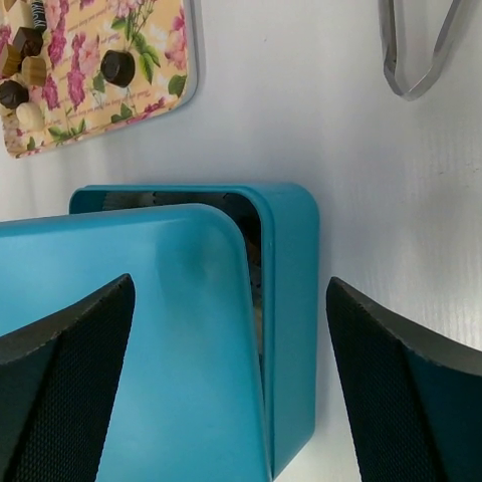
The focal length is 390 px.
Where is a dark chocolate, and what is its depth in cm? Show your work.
Pixel: (117, 64)
Endpoints: (102, 65), (134, 71)
Span in the image = sqrt((134 - 102)^2 + (71 - 65)^2) = 33 px
True span: about 2.7 cm
Depth = focal length * true span / span in the image = 390 * 2.7 / 33 = 31.9 cm
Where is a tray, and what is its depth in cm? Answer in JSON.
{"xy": [81, 105], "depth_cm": 36.7}
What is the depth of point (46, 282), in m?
0.174
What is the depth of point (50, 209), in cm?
43.3
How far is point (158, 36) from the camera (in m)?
0.297
